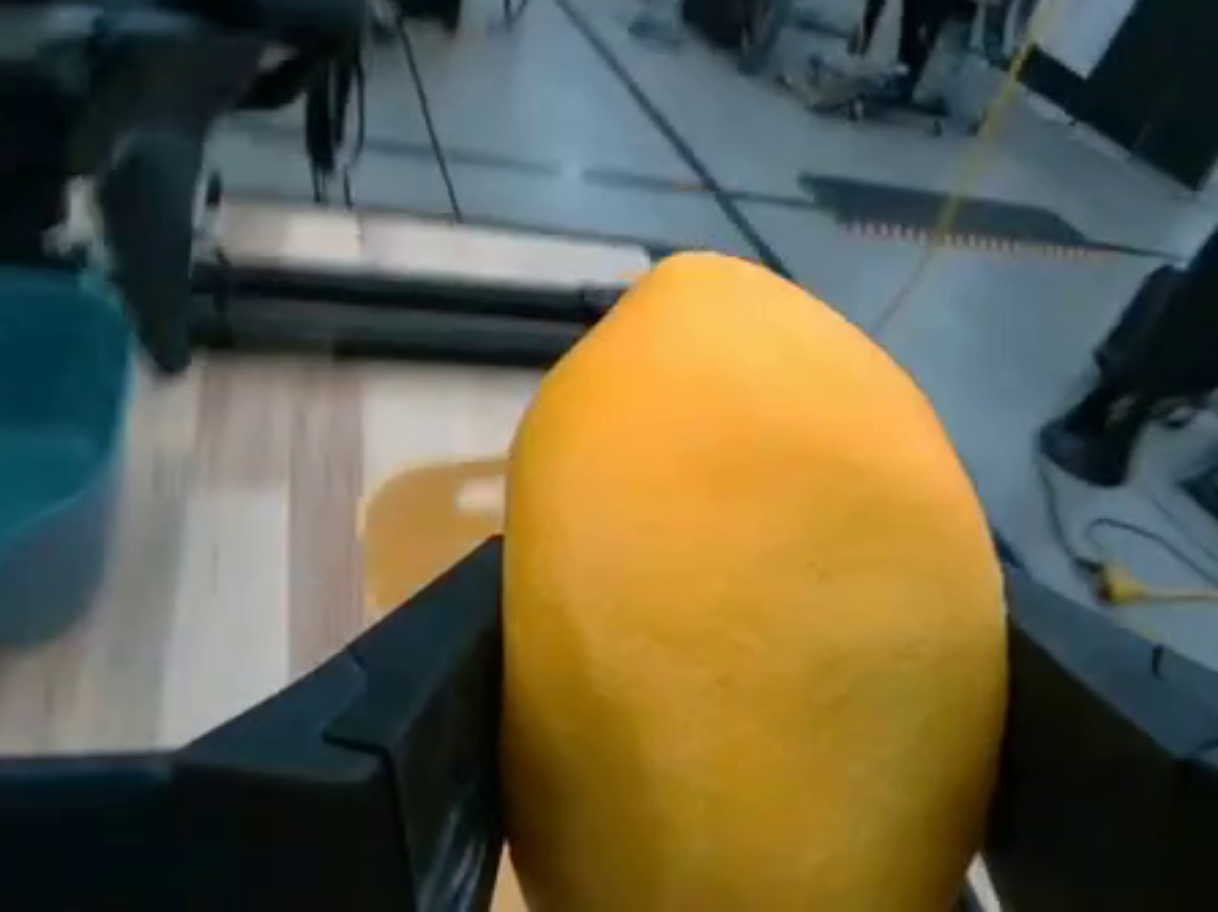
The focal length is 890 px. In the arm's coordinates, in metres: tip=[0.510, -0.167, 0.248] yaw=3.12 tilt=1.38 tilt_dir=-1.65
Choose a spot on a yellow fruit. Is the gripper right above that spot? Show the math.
Yellow fruit: pixel (752, 599)
Going straight down, the gripper lands at: (726, 582)
Error right in the image ~ -0.006 m (measured parallel to the ground, though from here the point appears right of the landing spot)
Error up in the image ~ -0.025 m
Image right, in the arm's axes = (cos(yaw), sin(yaw)) = (cos(3.12), sin(3.12)) = (-1.000, 0.022)
Image up, in the arm's axes = (-sin(yaw), cos(yaw)) = (-0.022, -1.000)
Move = error right * image right + error up * image up = -0.006 * (-1.000, 0.022) + (-0.025) * (-0.022, -1.000) = (0.007, 0.025) m
Goal = tip + move = (0.510, -0.167) + (0.007, 0.025) = (0.517, -0.142) m
Distance to move = sqrt(0.007**2 + 0.025**2) = 0.026 m
Lined up (within 0.02 m)? 0.026 >= 0.02, so no
